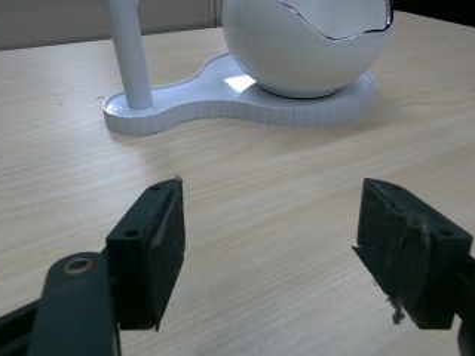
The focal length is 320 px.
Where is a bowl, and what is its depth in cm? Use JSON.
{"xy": [303, 45], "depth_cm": 21.4}
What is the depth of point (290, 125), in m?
0.254
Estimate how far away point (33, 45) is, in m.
1.282
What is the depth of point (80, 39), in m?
1.364
